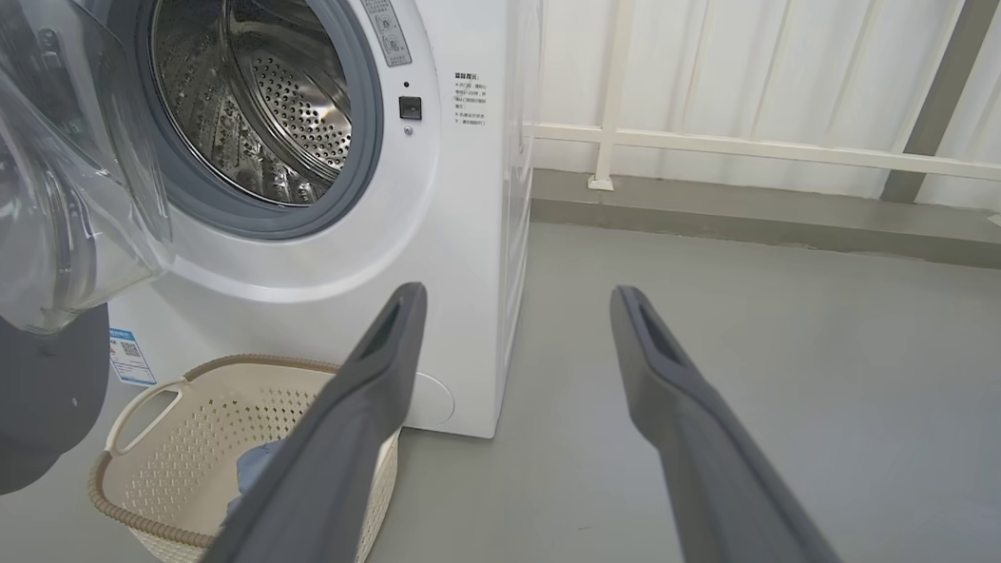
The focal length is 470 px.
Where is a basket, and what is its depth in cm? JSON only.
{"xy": [163, 481], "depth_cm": 51.2}
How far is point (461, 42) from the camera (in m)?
0.392
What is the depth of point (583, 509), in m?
0.548
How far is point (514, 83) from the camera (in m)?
0.433
